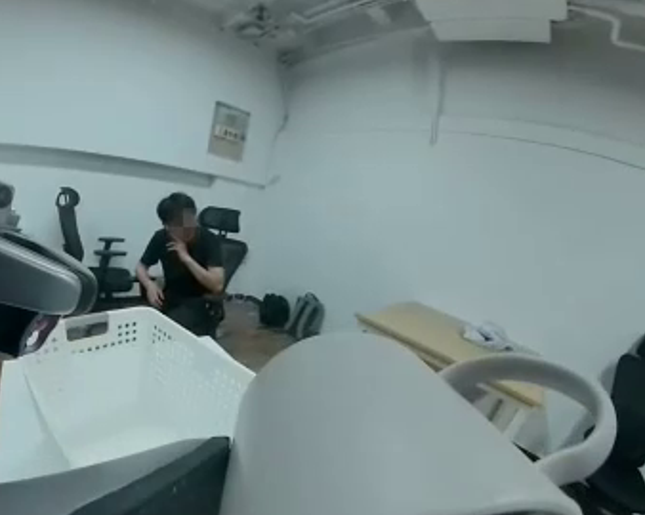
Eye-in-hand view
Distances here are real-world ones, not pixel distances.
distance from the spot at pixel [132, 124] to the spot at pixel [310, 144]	5.9ft
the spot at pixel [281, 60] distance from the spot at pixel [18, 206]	10.3ft
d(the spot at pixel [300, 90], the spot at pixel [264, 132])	2.2ft
